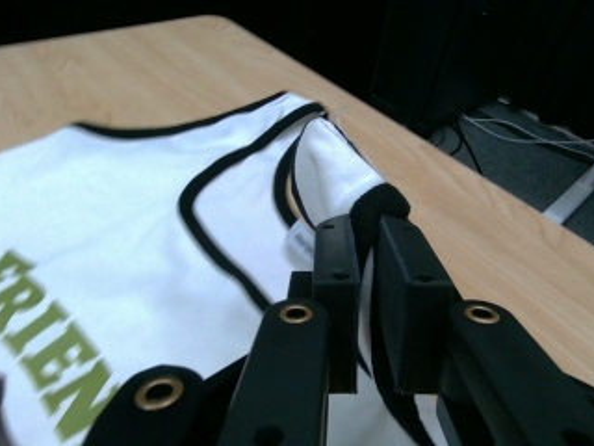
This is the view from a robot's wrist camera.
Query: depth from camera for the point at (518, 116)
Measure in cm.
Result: Around 183.8cm.
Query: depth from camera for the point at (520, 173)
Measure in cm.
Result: Around 152.1cm.
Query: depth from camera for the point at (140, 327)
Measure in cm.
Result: Around 19.0cm.
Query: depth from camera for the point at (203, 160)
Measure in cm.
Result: Around 28.1cm.
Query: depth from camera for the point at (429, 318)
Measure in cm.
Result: Around 7.0cm.
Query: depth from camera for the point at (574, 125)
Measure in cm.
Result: Around 164.4cm.
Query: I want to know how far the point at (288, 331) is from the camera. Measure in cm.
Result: Approximately 6.4cm.
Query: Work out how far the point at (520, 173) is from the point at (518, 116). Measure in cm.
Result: Close to 48.0cm.
